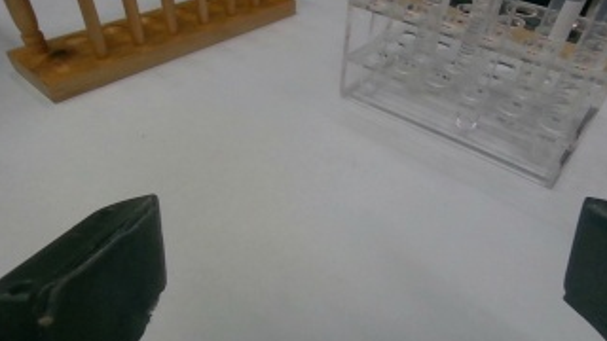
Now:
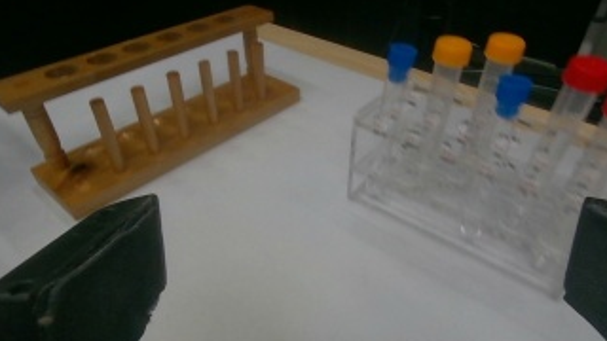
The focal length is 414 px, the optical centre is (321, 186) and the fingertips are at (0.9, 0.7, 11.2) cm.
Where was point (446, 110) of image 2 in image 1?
out of view
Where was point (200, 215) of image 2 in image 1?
[185, 103]
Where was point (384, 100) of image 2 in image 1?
out of view
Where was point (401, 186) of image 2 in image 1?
[396, 75]
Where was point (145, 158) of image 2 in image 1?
[129, 48]
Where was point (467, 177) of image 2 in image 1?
[467, 62]
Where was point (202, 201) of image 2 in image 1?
[188, 92]
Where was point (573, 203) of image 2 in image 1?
[580, 83]
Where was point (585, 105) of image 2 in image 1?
out of view
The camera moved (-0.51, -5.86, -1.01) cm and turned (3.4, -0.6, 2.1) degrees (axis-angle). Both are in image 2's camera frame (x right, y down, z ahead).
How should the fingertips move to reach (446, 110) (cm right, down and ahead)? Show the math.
Match in image 1: out of view, so can't triangulate
Depth ≈ 27.0 cm
Right of the camera = (x - centre x) * depth / focal length = (446 - 321) * 27.0 / 414 = 8.2 cm
Down from the camera = (y - centre y) * depth / focal length = (110 - 186) * 27.0 / 414 = -5.0 cm
From the fingertips = (right, down, depth) - fingertips = (8.2, -5.0, 27.0) - (0.9, 0.7, 11.2) = (7.3, -5.7, 15.8) cm
Would the fingertips close on that exact spot? no
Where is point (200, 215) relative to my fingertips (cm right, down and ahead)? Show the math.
Match in image 1: (185, 103)
Lens distortion: small
Corrected for the turn = (185, 103) rotated by (-3.4, 0.6, -2.1) degrees = (189, 133)
Shift in y = 133 - 215 = -82 px
Pixels from centre = 133 - 186 = -53 px
Depth = (focal length * move down - pixels from centre * move ahead) / shift = (414 * (-5.86) - (-53) * (-1.01)) / (-82) = (-2426.04 - 53.53) / (-82) = -2479.57 / (-82) = 30.2 cm
Right of the camera = (x - centre x) * depth / focal length = (200 - 321) * 30.2 / 414 = -8.8 cm
Down from the camera = (y - centre y) * depth / focal length = (215 - 186) * 30.2 / 414 = 2.1 cm
From the fingertips = (right, down, depth) - fingertips = (-8.8, 2.1, 30.2) - (0.9, 0.7, 11.2) = (-9.7, 1.4, 19.0) cm
Would the fingertips close on that exact spot? no
